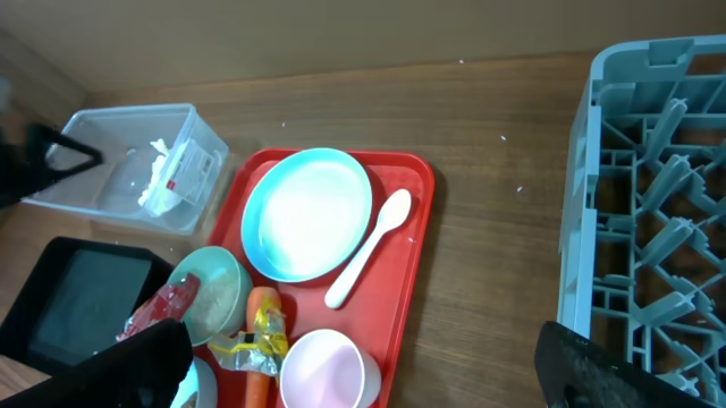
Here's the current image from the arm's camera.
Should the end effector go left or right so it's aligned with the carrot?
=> Left
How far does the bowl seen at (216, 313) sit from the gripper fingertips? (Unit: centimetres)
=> 41.3 cm
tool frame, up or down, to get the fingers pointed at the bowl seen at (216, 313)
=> Down
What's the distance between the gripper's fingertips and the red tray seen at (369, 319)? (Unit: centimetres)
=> 31.5 cm
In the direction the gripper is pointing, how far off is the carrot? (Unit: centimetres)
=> 20.2 cm
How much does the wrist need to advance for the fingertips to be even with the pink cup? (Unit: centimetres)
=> 16.6 cm
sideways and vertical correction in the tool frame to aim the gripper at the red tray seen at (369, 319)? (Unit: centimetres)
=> Right: 0.9 cm, down: 20.7 cm
